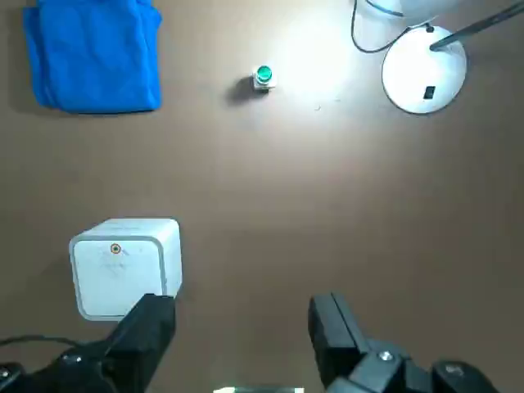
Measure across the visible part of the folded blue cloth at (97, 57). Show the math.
Actual span ~ 21.1 cm
Edges: (29, 57), (157, 57)
Span in pixels = 157 - 29 = 128 px
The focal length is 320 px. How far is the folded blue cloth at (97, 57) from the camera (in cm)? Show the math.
Depth = focal length * actual span / span in pixels = 320 * 21.1 / 128 = 52.8 cm
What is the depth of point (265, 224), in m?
0.604
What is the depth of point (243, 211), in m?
0.599
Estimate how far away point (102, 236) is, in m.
0.493
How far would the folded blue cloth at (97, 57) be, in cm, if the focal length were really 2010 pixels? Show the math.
Depth = focal length * actual span / span in pixels = 2010 * 21.1 / 128 = 331.3 cm
